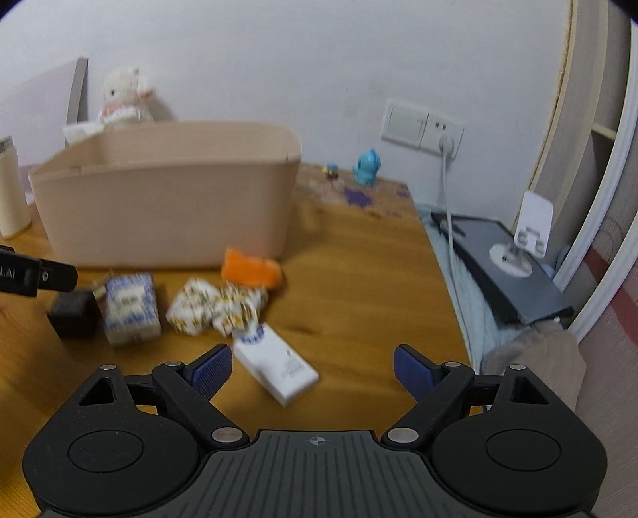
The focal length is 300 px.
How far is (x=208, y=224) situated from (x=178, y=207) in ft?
0.100

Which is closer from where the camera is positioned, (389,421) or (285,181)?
(389,421)

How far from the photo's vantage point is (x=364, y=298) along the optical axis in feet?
0.934

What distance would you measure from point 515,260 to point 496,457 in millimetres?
545

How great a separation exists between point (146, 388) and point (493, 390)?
112 millimetres

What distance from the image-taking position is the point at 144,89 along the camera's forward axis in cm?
42.5

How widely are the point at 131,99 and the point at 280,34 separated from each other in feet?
1.064

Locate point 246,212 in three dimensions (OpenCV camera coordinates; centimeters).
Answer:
(-6.2, -5.5, 23.9)

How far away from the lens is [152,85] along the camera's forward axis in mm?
429

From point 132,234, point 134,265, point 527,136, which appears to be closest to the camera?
point 132,234

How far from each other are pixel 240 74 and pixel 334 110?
21.0 centimetres

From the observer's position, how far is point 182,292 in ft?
0.768

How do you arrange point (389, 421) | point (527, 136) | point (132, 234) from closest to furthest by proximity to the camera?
point (389, 421) < point (132, 234) < point (527, 136)

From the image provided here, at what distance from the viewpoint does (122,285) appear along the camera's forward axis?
0.693 ft

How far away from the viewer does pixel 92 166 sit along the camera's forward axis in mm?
298

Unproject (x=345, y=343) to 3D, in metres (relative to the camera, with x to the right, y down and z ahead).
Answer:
(0.020, 0.052, 0.237)

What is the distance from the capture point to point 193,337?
0.215 meters

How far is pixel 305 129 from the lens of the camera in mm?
554

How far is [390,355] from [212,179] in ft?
0.654

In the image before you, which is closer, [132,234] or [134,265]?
[132,234]

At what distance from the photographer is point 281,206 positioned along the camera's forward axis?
253 mm

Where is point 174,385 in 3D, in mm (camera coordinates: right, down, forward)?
(-42, 31, 75)

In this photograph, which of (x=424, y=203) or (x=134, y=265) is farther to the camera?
(x=424, y=203)
